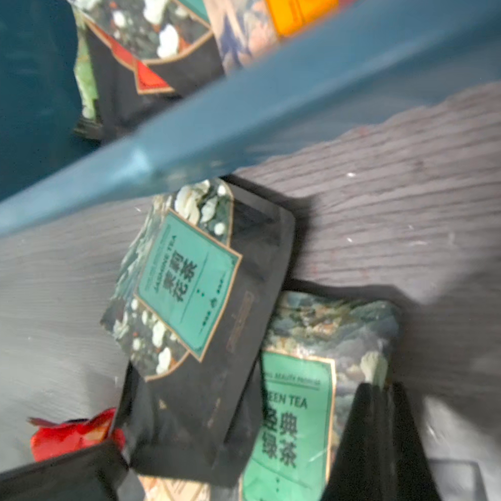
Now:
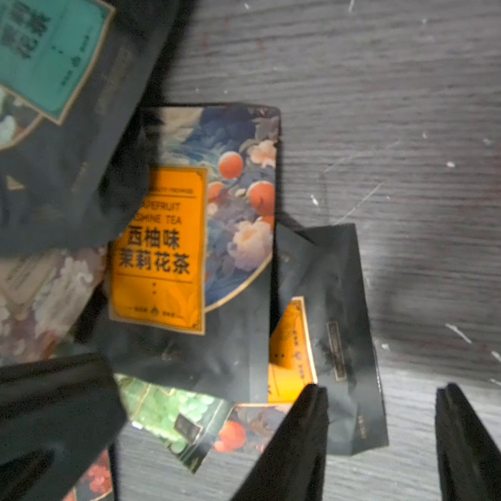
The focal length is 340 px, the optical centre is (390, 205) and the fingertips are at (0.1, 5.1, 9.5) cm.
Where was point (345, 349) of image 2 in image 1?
out of view
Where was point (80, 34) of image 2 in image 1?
[217, 278]
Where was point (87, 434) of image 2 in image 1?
out of view
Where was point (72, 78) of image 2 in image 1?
[211, 317]
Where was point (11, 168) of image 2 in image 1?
[165, 395]
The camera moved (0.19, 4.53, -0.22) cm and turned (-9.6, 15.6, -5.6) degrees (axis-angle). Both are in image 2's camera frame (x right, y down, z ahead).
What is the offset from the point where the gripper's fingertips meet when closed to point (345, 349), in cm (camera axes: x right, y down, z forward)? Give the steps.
Match in image 1: out of view, so can't triangulate
Estimated depth ≈ 11.5 cm
Right of the camera ≈ -1.5 cm
Down from the camera ≈ 4.6 cm
From the fingertips = (right, down, depth) − fingertips = (-1.5, 4.6, 11.5) − (0.1, 5.1, 9.5) = (-1.6, -0.5, 2.0) cm
Between the fingers? no
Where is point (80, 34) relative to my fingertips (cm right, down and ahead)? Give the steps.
Match in image 1: (217, 278)
Lens distortion: small, but non-square pixels can throw off triangulation
Estimated depth ≈ 9.5 cm
Right of the camera ≈ -8.7 cm
Down from the camera ≈ -4.5 cm
From the fingertips = (right, down, depth) − fingertips = (-8.7, -4.5, 9.5) − (0.1, 5.1, 9.5) = (-8.8, -9.6, 0.0) cm
Between the fingers? no
